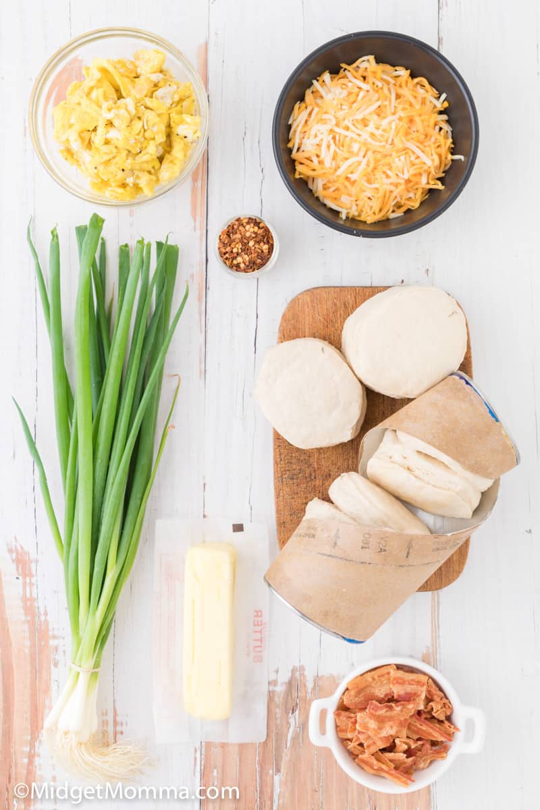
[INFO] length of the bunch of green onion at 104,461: 38.4 cm
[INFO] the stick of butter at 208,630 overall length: 12.2 cm
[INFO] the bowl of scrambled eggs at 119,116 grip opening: 11.8 cm
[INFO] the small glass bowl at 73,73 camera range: 66.6 cm
